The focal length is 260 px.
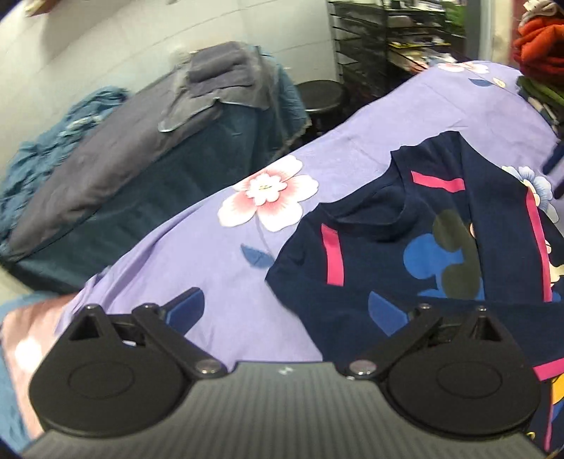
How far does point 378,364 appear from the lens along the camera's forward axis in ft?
0.203

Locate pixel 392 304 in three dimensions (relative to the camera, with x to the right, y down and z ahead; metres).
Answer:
(0.044, 0.033, 0.100)

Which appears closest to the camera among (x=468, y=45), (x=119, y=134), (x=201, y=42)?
(x=119, y=134)

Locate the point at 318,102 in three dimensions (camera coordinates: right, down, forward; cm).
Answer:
(13.1, -54.4, 104.8)

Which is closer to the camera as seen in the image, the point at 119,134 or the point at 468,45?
the point at 119,134

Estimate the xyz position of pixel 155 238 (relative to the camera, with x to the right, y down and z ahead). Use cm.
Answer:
(-22.7, 2.1, 40.8)

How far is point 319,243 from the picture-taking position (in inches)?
12.99

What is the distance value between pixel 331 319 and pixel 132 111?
100.5cm

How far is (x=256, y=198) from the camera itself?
16.32 inches

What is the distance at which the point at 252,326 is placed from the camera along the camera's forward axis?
29.5 cm

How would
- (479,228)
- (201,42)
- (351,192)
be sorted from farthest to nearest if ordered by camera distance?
(201,42)
(351,192)
(479,228)

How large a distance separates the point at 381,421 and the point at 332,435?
0.038ft

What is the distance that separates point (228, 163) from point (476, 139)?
66.8cm

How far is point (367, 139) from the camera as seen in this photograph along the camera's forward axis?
437 mm

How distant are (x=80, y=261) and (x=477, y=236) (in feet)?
4.044

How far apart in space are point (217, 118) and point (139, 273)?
0.466m

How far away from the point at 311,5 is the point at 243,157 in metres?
0.945

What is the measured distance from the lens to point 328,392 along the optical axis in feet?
0.173

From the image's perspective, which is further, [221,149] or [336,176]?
[221,149]

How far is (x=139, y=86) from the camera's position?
3.429 feet

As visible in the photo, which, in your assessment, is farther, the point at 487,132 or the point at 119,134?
the point at 119,134

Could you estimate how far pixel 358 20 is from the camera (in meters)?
0.826

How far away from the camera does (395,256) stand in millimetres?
309
